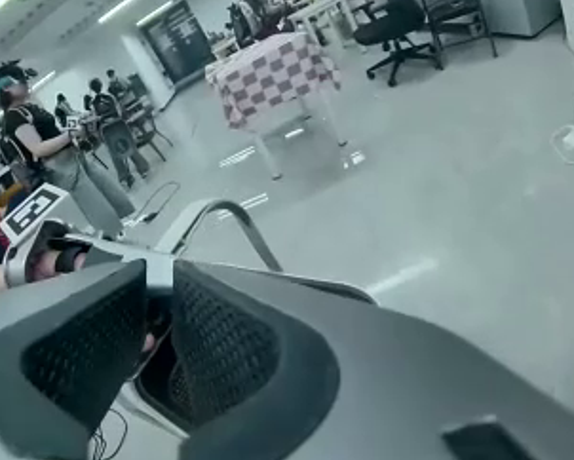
Q: The surface at (128, 177) is how far from the camera in meters?
A: 3.13
Q: Could you estimate how far the surface at (37, 149) is from the camera in meters?
A: 1.12
Q: Which is closer to the camera if you compare the surface at (175, 82) and the surface at (132, 134)?
A: surface at (132, 134)
Q: I'd like the distance from the camera to the surface at (80, 75). Report lengths in meters.
A: 3.52
Q: More than 4 m between the camera and the surface at (403, 23)? True or false?
A: False.
Q: depth of the surface at (10, 12)
Report lengths in meters.
A: 1.80
